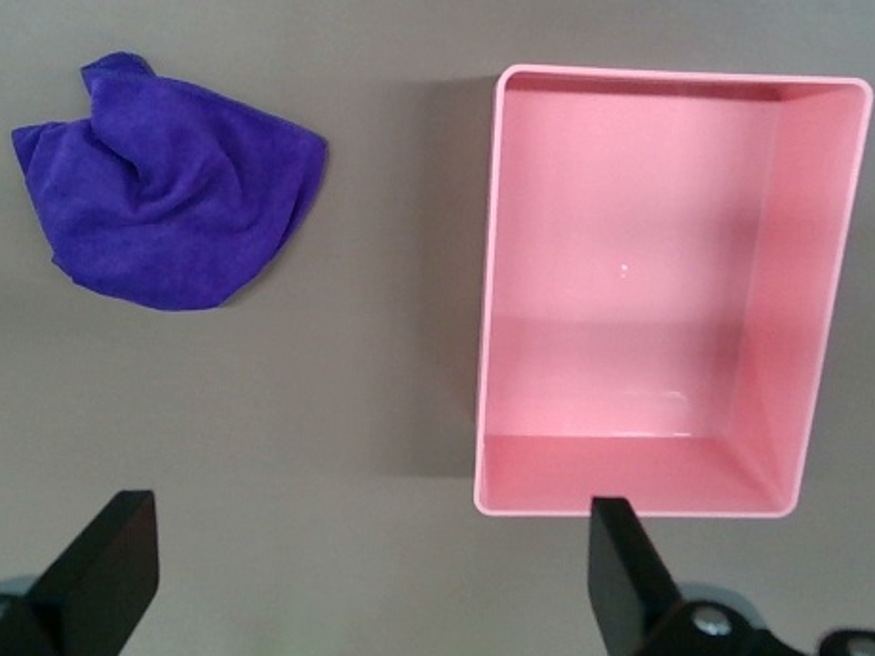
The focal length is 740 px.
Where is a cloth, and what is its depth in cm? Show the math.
Pixel: (172, 192)
Endpoints: (14, 129), (283, 246)
Size in pixels = sqrt((283 - 14)^2 + (246 - 129)^2) = 293 px
Actual size ≈ 21.5 cm
Distance = focal length * actual size / size in pixels = 740 * 21.5 / 293 = 54.3 cm
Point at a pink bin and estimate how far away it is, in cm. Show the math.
Pixel: (666, 225)
Endpoints: (486, 288), (832, 304)
Size in pixels = sqrt((832 - 486)^2 + (304 - 288)^2) = 346 px
Actual size ≈ 24.8 cm
Distance = focal length * actual size / size in pixels = 740 * 24.8 / 346 = 53.0 cm
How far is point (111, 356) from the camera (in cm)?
60.3
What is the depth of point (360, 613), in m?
0.674
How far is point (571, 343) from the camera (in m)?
0.609
